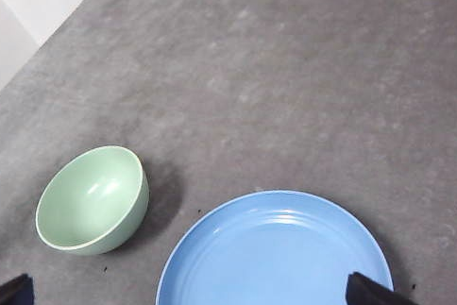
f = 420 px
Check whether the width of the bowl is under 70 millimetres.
No.
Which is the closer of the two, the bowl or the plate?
The plate.
